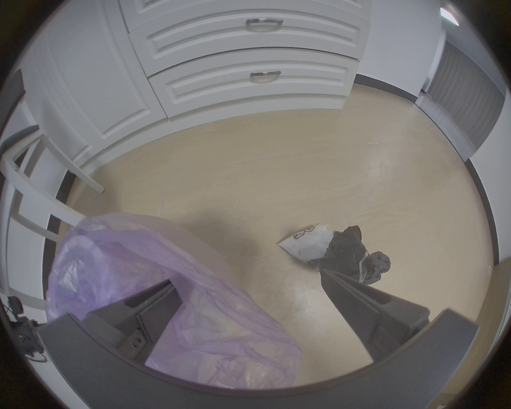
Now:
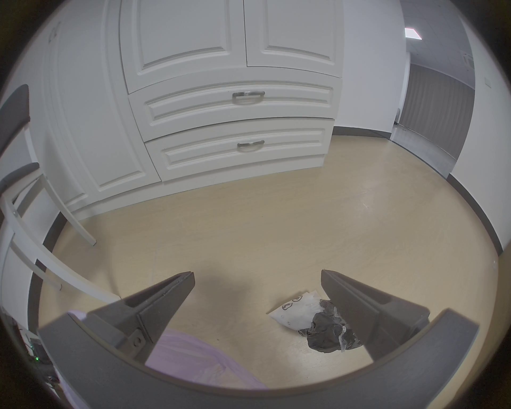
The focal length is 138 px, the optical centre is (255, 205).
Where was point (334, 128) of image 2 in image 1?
[358, 75]
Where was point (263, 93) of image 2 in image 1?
[280, 22]
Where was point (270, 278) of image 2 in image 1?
[282, 209]
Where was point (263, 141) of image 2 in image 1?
[279, 72]
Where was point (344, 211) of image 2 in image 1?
[361, 155]
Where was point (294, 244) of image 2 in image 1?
[308, 178]
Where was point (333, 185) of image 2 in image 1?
[352, 129]
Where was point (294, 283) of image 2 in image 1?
[306, 215]
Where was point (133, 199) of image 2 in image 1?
[138, 142]
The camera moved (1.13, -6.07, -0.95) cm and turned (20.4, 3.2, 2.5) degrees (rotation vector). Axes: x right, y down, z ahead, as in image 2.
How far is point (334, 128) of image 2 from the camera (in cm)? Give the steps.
Match in image 1: (358, 75)
Lens distortion: too large to triangulate
Estimated depth ≈ 110.9 cm
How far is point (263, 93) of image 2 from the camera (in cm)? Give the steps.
Match in image 1: (280, 22)
Lens distortion: too large to triangulate
Estimated depth ≈ 39.0 cm
